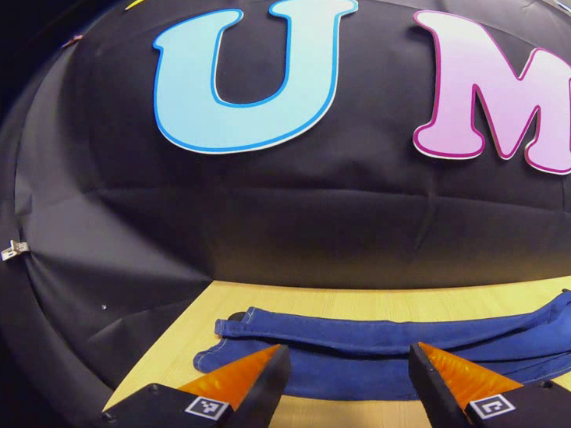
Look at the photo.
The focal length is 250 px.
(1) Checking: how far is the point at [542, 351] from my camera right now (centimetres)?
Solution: Around 17.2 centimetres.
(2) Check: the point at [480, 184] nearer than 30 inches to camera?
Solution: Yes.
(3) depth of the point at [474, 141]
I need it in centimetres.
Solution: Maybe 26.8 centimetres.
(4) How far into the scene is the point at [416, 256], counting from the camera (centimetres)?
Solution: About 40.7 centimetres from the camera.
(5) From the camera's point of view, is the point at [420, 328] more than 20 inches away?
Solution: No.
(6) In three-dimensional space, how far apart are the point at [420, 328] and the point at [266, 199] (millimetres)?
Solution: ~357 millimetres
